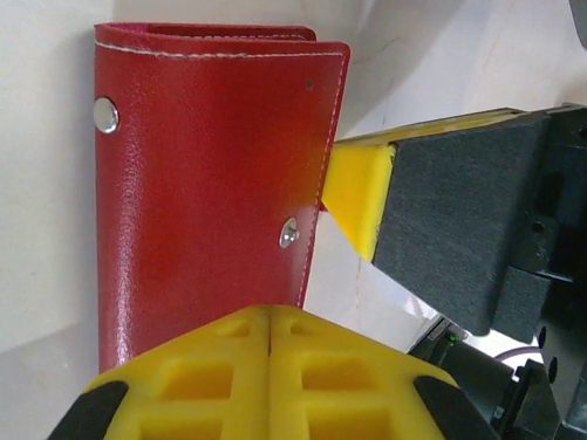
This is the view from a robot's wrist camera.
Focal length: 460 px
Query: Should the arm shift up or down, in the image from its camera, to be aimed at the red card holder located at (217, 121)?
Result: Up.
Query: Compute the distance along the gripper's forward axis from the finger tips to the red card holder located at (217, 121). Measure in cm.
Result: Approximately 2.2 cm.
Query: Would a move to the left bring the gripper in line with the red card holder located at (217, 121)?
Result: Yes.
